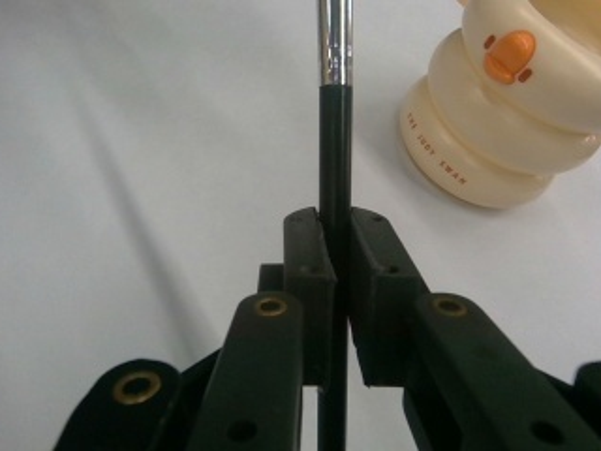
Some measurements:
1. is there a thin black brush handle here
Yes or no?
yes
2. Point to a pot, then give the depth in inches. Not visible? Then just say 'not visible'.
(x=534, y=104), 7.2 in
